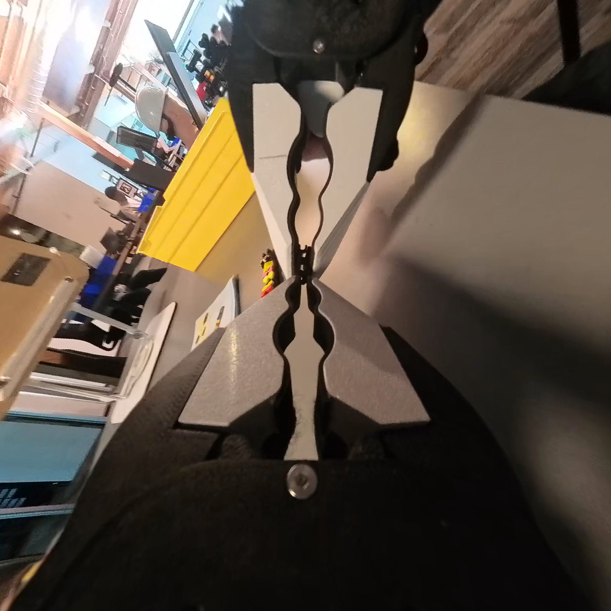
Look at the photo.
range delta the spot at pixel column 139, row 198 minus the spot at pixel column 606, row 159:
437 cm
depth excess of the spot at pixel column 125, row 37 over the spot at pixel column 531, row 106:
434 cm
farther from camera (the spot at pixel column 342, row 288 vs the spot at pixel column 303, row 204):
the spot at pixel column 303, row 204
spatial distance the spot at pixel column 345, row 172 to the spot at pixel column 303, row 204:
18 cm
3D dist the spot at pixel column 125, row 37 to the spot at pixel column 606, row 159:
715 cm
depth at the spot at pixel column 345, row 172:
13 cm
